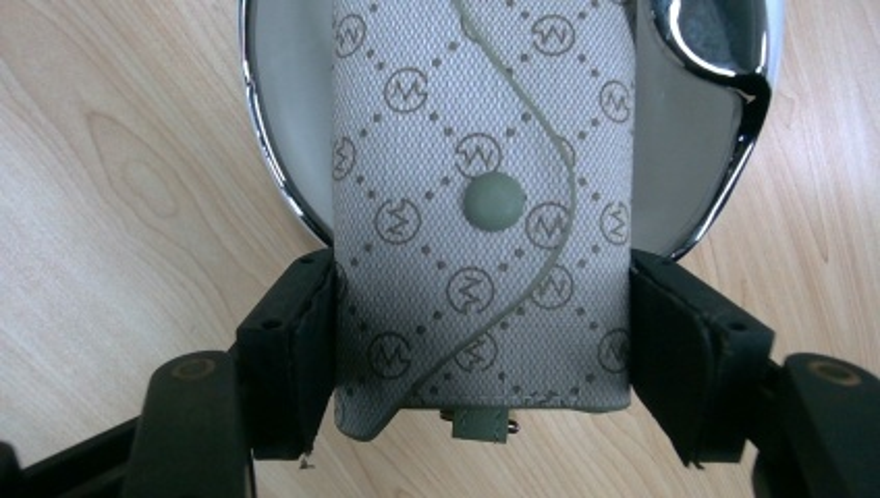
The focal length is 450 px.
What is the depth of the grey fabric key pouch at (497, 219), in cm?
8.0
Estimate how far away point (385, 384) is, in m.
0.082
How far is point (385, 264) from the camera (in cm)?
8.0
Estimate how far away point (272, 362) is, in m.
0.065
